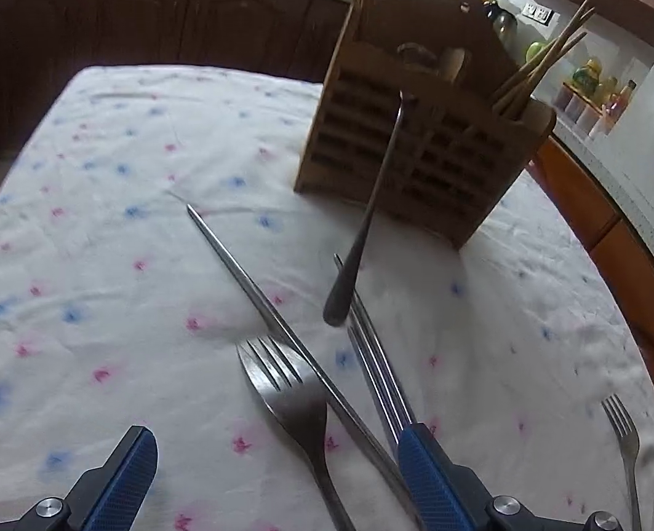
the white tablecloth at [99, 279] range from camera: 149mm
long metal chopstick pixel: [248, 284]
